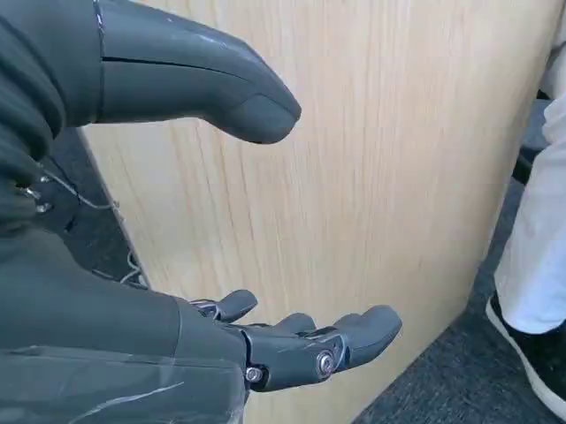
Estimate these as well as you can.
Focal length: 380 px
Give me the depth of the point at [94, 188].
133.9 cm from the camera.
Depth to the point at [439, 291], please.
Around 69.4 cm.
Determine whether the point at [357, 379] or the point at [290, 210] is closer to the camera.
The point at [290, 210] sits closer.
